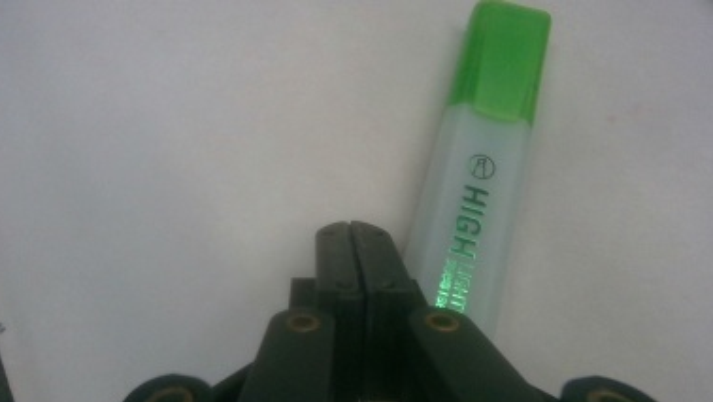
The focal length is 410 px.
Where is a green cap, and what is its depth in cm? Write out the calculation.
Position in the image: (497, 78)
Edge pixels: (462, 51), (541, 70)
Apparent size = √((541 - 462)² + (70 - 51)²) = 81 px
Real size ≈ 2.2 cm
Distance from the camera = focal length · real size / apparent size = 410 · 2.2 / 81 = 11.1 cm
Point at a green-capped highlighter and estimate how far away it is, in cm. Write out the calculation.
Position in the image: (455, 251)
Edge pixels: (432, 157), (521, 173)
Apparent size = √((521 - 432)² + (173 - 157)²) = 90 px
Real size ≈ 2.3 cm
Distance from the camera = focal length · real size / apparent size = 410 · 2.3 / 90 = 10.5 cm
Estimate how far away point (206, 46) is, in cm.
13.7
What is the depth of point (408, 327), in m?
0.069
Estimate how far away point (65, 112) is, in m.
0.133
